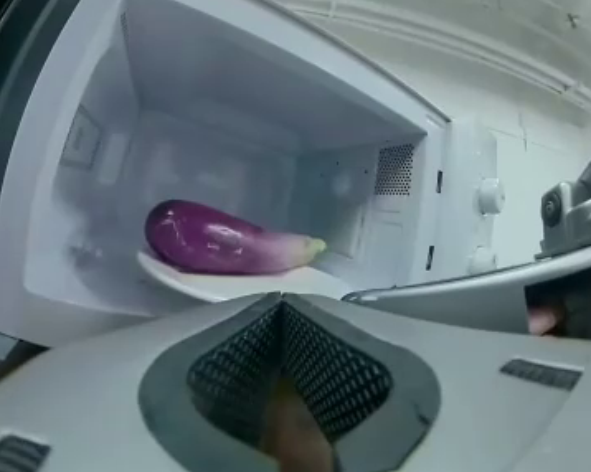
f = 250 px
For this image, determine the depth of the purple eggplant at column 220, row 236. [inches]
About 6.3 in from the camera.
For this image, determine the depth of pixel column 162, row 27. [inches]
About 4.4 in from the camera.
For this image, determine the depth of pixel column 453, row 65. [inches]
About 79.6 in from the camera.
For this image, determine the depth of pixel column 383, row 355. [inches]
About 2.6 in from the camera.
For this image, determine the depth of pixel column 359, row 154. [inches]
About 11.6 in from the camera.
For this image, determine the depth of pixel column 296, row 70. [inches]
About 5.9 in from the camera.
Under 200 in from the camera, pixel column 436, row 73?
yep
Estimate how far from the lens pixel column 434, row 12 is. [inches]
It's about 65.0 in away.
